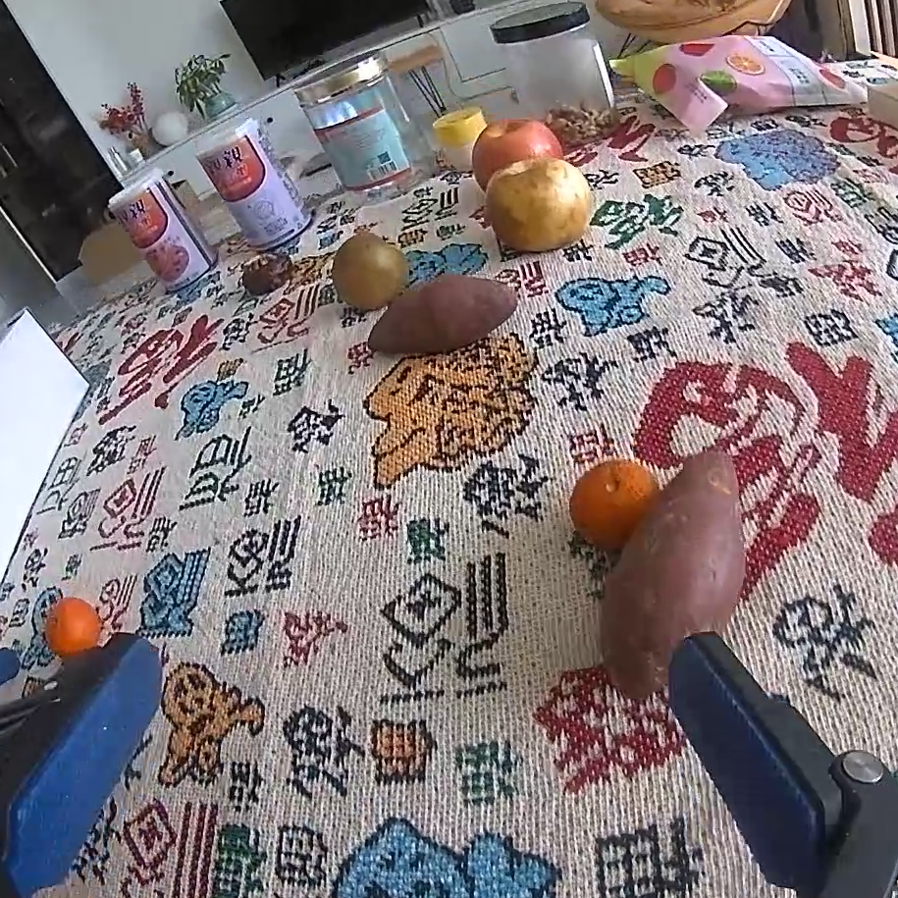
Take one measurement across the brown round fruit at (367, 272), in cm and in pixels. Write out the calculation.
True size ~ 4.8 cm
Edge pixels: (340, 300), (395, 245)
Apparent size = sqrt((395 - 340)**2 + (300 - 245)**2) = 78 px
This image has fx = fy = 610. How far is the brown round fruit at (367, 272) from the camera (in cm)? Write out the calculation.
Depth = focal length * true size / apparent size = 610 * 4.8 / 78 = 37.5 cm
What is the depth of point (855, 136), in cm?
31.1
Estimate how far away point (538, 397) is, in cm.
26.5
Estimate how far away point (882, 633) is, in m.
0.141
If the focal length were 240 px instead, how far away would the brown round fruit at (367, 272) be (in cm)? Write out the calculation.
Depth = focal length * true size / apparent size = 240 * 4.8 / 78 = 14.8 cm
